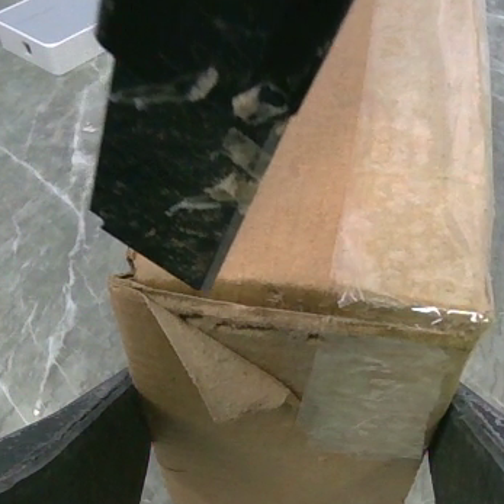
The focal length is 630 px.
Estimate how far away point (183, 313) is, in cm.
10.0
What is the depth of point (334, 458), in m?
0.133
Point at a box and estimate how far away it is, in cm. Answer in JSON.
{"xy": [295, 366], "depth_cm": 10.8}
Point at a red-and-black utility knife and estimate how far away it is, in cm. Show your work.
Pixel: (218, 22)
Edge pixels: (102, 4), (291, 115)
Span in the image = √((291 − 102)² + (115 − 4)²) = 219 px
Actual span ≈ 2.0 cm
Distance from the camera = focal length × actual span / span in the image = 630 × 2.0 / 219 = 5.8 cm
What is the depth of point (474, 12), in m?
0.144
